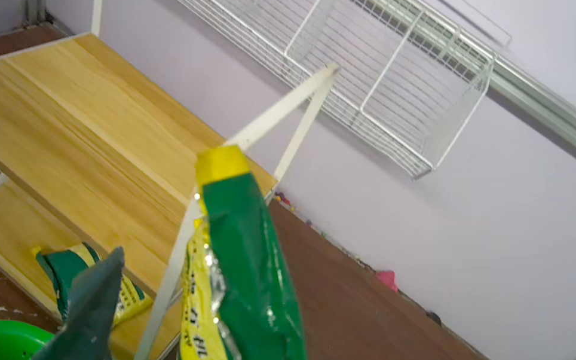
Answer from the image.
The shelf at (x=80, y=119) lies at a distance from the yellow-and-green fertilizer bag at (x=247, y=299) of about 39 cm.
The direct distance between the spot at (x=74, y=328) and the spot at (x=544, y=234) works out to 64 cm.
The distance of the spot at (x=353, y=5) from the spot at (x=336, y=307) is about 44 cm.
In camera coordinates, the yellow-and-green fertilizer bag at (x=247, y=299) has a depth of 8 cm.
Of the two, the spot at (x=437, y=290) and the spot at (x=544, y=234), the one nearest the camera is the spot at (x=544, y=234).
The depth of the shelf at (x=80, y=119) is 41 cm.
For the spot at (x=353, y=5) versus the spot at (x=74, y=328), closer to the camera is the spot at (x=74, y=328).
